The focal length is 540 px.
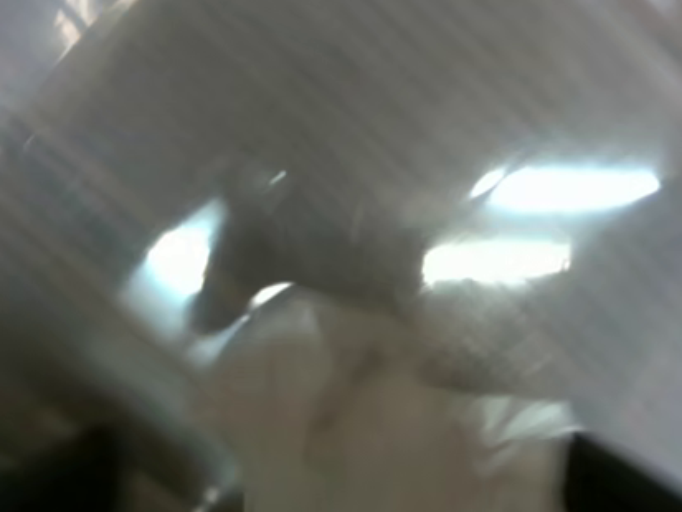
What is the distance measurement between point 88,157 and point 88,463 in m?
0.076

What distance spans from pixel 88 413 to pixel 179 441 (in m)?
0.025

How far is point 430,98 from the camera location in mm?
134

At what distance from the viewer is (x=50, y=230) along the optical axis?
132mm

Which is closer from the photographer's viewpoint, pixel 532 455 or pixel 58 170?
pixel 58 170

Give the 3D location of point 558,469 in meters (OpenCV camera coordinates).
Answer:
(0.063, 0.062, 0.153)

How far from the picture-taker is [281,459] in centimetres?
14.5

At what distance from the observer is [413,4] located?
0.428 ft

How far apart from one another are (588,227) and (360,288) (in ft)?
0.208

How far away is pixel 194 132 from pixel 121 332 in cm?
5.4

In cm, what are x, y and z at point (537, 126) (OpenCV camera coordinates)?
(5.0, -3.3, 13.8)

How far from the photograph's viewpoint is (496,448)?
0.150 m

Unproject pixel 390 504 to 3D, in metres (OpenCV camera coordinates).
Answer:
(0.014, 0.070, 0.149)

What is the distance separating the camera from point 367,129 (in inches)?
5.30

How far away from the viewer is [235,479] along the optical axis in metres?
0.146

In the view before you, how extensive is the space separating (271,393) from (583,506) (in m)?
0.081

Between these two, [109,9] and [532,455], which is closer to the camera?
[109,9]

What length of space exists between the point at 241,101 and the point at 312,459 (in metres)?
0.096

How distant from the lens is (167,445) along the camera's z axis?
0.469 feet

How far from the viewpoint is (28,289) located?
0.440ft
